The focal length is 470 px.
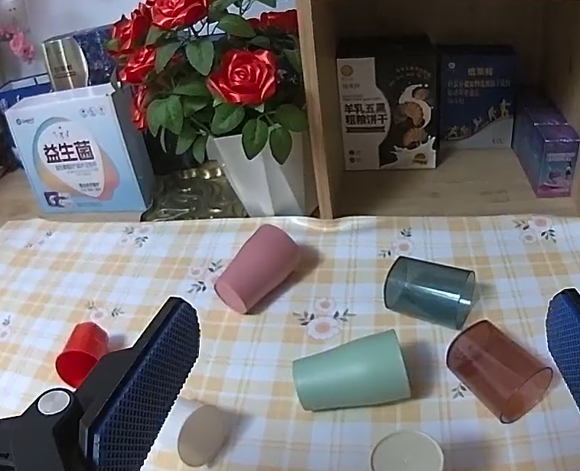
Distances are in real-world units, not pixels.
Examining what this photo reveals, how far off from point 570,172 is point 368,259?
38.2 centimetres

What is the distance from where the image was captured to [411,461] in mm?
294

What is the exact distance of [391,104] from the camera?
0.781 m

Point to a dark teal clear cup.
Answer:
[430, 293]

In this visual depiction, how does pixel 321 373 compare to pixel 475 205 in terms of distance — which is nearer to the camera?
pixel 321 373

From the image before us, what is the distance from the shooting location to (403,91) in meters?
0.763

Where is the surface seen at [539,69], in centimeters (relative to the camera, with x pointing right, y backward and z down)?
(49.2, -80.6, -32.8)

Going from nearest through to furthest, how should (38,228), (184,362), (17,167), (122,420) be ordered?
(122,420)
(184,362)
(38,228)
(17,167)

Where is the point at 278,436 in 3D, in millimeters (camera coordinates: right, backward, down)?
(-17, -439, 198)

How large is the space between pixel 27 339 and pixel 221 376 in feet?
0.991

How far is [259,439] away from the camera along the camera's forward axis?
0.439m

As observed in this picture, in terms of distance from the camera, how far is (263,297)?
58.5cm

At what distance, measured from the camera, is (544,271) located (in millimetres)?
555

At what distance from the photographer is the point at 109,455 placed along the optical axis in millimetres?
77

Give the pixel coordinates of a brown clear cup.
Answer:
(499, 381)

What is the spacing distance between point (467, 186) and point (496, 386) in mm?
473

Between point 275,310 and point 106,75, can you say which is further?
point 106,75

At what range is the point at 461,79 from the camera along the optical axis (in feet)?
2.603

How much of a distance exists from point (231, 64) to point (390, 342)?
14.06 inches

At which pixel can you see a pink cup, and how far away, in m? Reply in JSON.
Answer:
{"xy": [258, 268], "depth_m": 0.574}

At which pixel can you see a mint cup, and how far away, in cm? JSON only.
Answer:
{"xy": [351, 371], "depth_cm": 42.4}
